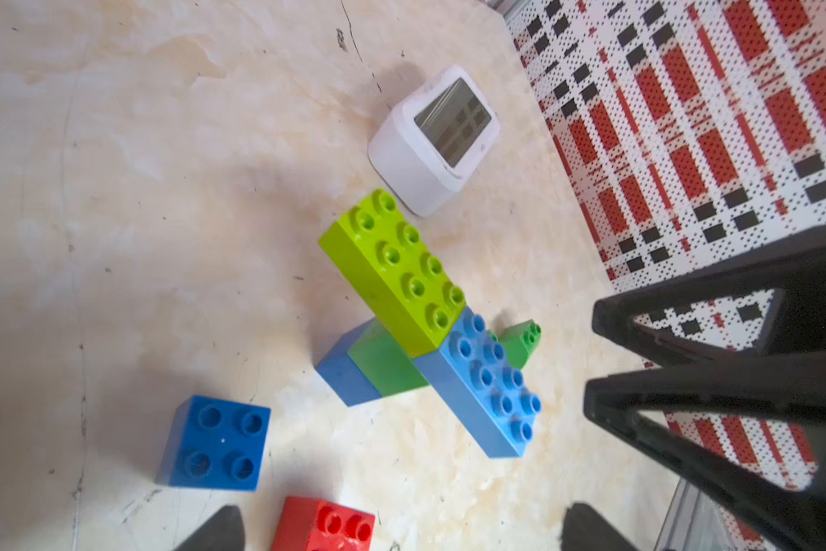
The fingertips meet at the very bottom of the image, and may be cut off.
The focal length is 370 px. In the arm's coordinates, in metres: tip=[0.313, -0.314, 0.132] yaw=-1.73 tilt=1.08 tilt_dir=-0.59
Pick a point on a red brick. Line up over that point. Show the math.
Red brick: at (319, 547)
Where the gripper would land: (251, 519)
Gap right in the picture ≈ 0.019 m
Gap up in the picture ≈ -0.010 m
Picture right, in the arm's axes = (cos(yaw), sin(yaw)) = (cos(-1.73), sin(-1.73)) = (-0.159, -0.987)
Picture up, in the arm's axes = (-sin(yaw), cos(yaw)) = (0.987, -0.159)
Move = gap right × picture right + gap up × picture up = 0.019 × (-0.159, -0.987) + (-0.010) × (0.987, -0.159) = (-0.013, -0.017) m
Target = tip + move = (0.313, -0.314) + (-0.013, -0.017) = (0.300, -0.331) m
Distance to move = √((-0.013)² + (-0.017)²) = 0.021 m
Lined up before the move (within 0.02 m)? 0.021 ≥ 0.02, so no
